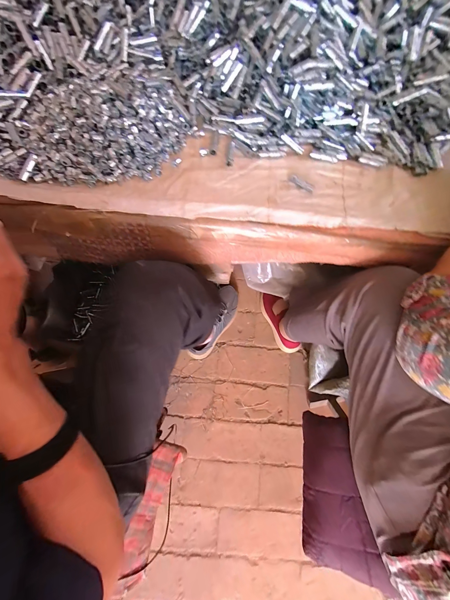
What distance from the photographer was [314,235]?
342mm

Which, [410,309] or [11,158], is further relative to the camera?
[11,158]

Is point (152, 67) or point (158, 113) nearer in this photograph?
point (158, 113)

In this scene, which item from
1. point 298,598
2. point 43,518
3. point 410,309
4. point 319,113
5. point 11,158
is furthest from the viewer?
point 298,598

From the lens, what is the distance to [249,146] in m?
0.360

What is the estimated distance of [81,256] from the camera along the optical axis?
40.3 cm

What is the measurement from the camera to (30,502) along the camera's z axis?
18.8cm

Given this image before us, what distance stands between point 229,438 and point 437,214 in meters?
0.743

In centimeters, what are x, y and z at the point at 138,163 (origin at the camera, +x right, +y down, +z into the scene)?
(-12.7, -20.0, 33.5)

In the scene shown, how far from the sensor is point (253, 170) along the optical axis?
1.176 ft

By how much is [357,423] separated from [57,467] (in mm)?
394

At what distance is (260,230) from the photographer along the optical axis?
0.342m

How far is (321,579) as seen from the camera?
642 mm

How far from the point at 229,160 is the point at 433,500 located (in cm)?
51.2

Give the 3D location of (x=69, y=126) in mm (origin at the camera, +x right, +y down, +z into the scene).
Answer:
(-217, -243, 320)

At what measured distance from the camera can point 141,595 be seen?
0.617m

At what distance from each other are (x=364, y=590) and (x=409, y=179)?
1.046 m

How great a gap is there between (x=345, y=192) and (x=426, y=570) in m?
0.483

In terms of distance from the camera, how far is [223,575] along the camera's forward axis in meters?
0.640

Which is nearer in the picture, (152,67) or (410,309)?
(410,309)

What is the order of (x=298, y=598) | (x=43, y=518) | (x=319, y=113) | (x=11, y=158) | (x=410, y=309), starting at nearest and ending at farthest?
(x=43, y=518)
(x=410, y=309)
(x=11, y=158)
(x=319, y=113)
(x=298, y=598)

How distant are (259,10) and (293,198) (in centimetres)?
26.5

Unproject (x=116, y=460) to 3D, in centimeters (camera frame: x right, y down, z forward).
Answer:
(-13.9, 20.6, 29.3)
